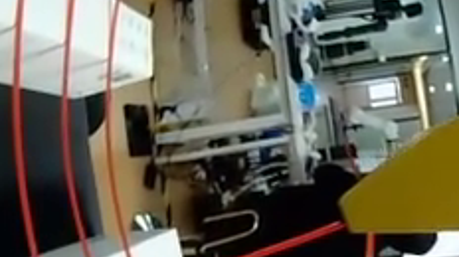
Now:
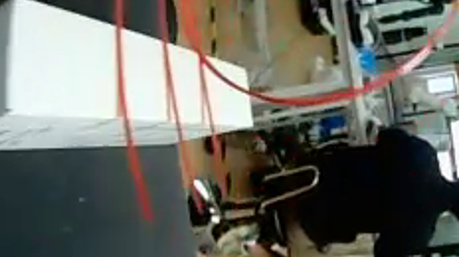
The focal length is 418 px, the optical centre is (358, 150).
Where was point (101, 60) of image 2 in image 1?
out of view
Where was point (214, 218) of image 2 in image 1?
hidden
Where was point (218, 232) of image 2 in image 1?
out of view
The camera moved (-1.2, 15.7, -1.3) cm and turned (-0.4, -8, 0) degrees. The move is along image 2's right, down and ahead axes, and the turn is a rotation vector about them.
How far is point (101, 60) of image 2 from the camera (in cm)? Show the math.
Same point in image 1: out of view, so can't triangulate
Estimated depth ≈ 21.1 cm
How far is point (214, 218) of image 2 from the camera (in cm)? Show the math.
Same point in image 1: hidden, so can't triangulate
Estimated depth ≈ 176.3 cm
